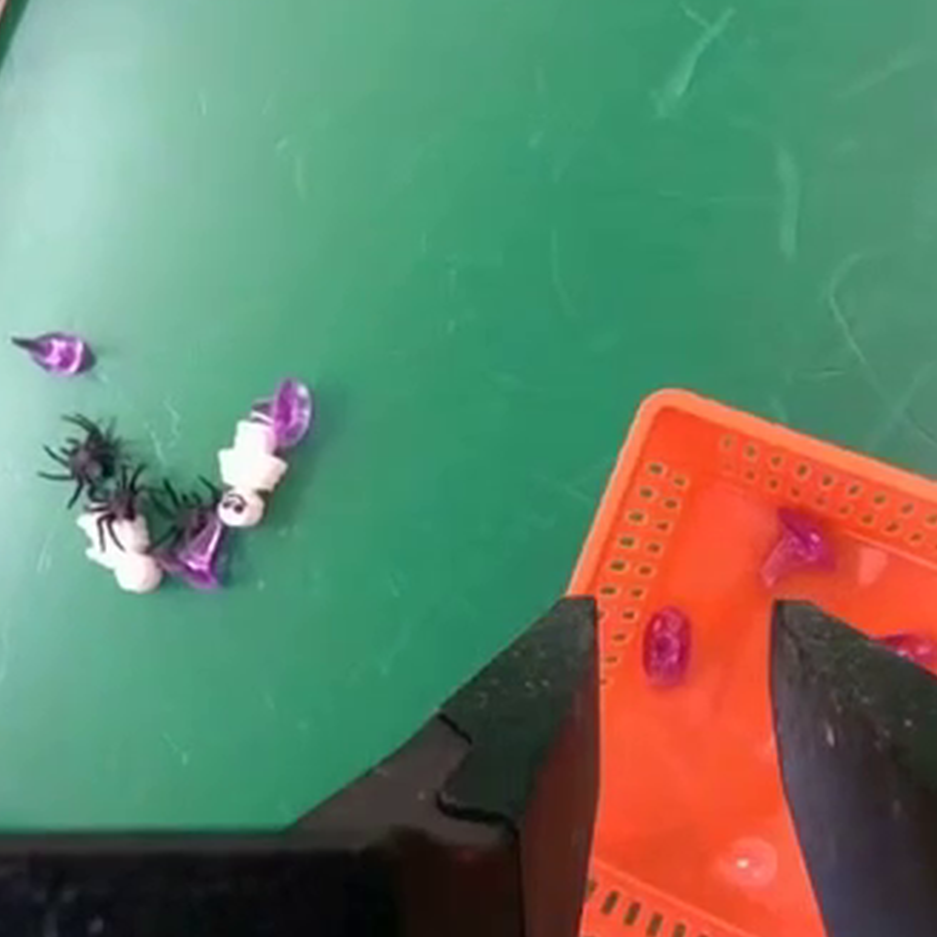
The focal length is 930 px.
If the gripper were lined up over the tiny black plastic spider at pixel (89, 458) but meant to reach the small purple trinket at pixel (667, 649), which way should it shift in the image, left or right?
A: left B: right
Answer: B
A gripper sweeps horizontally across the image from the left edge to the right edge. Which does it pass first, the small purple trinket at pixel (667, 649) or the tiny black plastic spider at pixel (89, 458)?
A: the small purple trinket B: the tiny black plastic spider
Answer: B
